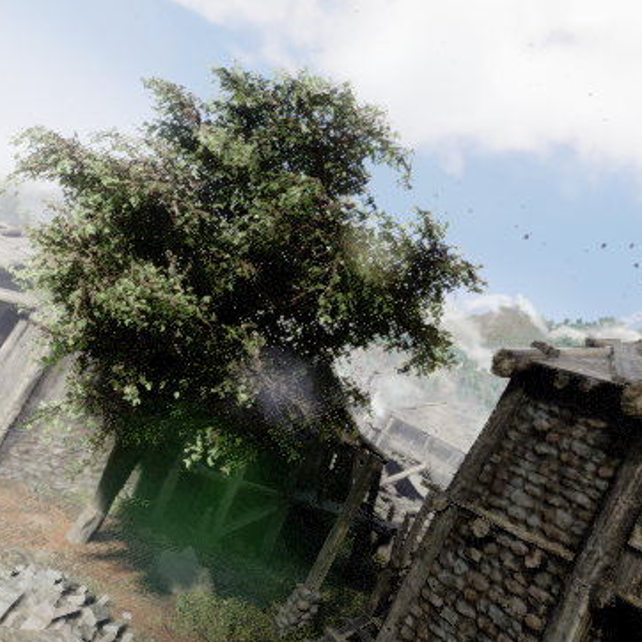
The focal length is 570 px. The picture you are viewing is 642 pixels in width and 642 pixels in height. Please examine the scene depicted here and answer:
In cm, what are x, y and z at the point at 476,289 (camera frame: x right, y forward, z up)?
(394, 1425, 80)

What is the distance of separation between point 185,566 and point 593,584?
10.7 m

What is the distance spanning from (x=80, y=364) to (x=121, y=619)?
18.2 ft

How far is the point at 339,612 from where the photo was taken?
1764 cm

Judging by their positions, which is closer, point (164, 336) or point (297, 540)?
point (164, 336)

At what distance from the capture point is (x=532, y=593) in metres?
8.71

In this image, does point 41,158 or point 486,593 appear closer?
point 486,593

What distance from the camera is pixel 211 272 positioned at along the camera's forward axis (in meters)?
12.4

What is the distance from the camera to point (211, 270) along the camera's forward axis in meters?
12.9

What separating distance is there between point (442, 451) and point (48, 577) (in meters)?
55.0

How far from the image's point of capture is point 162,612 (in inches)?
519

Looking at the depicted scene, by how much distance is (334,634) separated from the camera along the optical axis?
12.5m

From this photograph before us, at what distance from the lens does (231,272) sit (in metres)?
12.9

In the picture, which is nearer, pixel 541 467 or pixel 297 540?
pixel 541 467

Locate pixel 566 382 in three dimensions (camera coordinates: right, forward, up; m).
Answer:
(4.29, 9.80, -1.06)

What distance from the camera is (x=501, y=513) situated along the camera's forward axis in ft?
32.2

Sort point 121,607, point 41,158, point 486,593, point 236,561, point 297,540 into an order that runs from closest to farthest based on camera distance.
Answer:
point 486,593
point 121,607
point 41,158
point 236,561
point 297,540

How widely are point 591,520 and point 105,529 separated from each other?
13503mm

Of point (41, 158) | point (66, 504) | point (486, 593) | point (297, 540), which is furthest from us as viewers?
point (297, 540)

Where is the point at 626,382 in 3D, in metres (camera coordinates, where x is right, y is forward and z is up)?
(4.81, 8.82, -0.95)

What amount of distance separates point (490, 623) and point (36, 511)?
13203 mm

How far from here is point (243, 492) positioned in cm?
2328

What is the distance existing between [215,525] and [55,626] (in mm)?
9948
